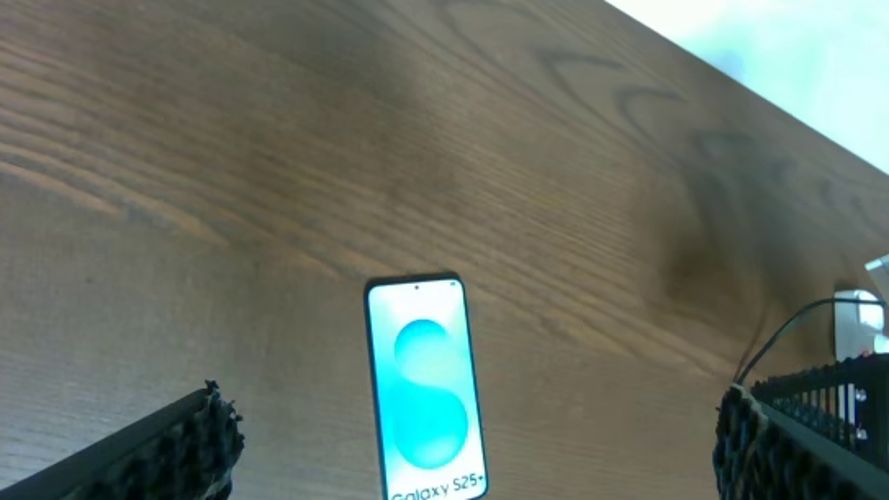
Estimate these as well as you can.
How far must the fingertips go to be at the phone? Roughly is fine. Answer in a sentence.
Answer:
From the end effector fingertips to the phone it is 11 inches.
